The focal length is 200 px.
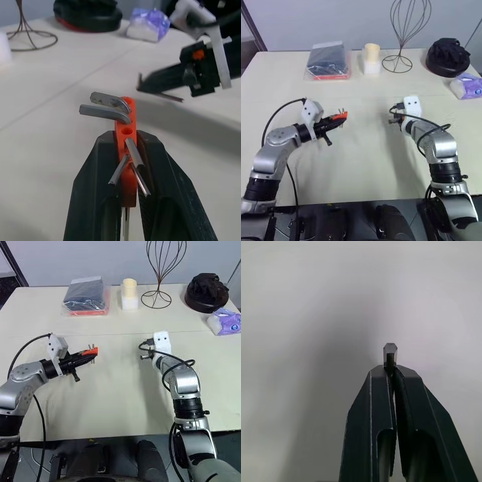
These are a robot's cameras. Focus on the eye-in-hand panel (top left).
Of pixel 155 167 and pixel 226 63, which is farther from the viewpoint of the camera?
pixel 226 63

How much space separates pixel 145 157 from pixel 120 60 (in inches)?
15.21

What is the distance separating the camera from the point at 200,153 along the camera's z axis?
23.2 centimetres

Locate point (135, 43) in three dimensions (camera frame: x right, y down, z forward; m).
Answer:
(0.039, -0.204, 0.531)

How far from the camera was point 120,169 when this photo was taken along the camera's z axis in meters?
0.066

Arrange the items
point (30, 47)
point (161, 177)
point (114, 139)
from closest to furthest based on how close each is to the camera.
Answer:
point (161, 177) < point (114, 139) < point (30, 47)

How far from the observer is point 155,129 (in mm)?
252

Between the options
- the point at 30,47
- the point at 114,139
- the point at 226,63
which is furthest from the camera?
the point at 30,47

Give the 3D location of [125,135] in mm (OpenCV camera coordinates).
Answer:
(2, 6, 82)

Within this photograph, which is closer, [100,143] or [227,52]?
[100,143]

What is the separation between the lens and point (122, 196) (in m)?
0.076

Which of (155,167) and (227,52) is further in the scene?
(227,52)

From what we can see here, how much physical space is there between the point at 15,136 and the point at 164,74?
192mm

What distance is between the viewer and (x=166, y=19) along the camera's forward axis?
599 millimetres

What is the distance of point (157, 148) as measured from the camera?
0.251 ft

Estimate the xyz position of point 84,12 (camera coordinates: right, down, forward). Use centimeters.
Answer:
(-10.0, -30.2, 54.6)

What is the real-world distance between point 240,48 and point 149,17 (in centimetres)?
40.8

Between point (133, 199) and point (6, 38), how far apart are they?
40.6 centimetres

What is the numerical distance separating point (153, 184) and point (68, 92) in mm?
273

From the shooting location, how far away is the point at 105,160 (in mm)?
69

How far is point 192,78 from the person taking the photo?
0.721 ft

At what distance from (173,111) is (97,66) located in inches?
7.38

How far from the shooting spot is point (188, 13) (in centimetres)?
20.2
